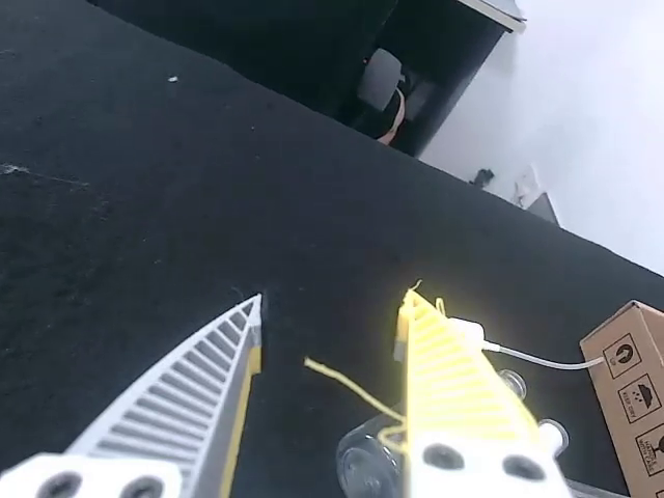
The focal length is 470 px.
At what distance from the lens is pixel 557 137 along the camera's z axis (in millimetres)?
1614

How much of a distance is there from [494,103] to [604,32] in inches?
15.97

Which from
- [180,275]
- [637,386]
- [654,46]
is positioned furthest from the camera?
[654,46]

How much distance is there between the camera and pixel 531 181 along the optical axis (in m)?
1.70

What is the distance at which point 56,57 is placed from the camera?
32.6 cm

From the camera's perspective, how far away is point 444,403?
0.09 metres

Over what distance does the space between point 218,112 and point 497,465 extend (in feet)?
1.08

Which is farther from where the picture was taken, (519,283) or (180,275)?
(519,283)

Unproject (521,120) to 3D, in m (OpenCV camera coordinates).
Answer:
(0.758, -0.453, 1.776)

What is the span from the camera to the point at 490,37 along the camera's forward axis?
1.62 metres

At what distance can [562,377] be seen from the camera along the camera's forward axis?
30.8 centimetres

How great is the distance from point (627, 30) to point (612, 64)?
10.8 cm

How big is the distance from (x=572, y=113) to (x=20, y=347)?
1.75 m

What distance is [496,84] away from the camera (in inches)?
69.35

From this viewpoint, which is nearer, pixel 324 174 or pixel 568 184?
pixel 324 174

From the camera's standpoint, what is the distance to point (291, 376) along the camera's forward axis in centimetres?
22.6

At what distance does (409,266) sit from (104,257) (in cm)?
19.0

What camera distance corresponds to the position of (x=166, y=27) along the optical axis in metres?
0.66

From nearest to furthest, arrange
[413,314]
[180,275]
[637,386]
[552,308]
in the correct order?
[413,314] < [180,275] < [637,386] < [552,308]

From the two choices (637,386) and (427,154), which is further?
(427,154)

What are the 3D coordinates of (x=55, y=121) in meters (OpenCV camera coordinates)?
(-0.157, -0.071, 0.281)

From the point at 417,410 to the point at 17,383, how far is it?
0.16 meters

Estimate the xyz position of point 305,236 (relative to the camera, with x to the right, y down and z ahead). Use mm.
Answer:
(-9, -4, 300)
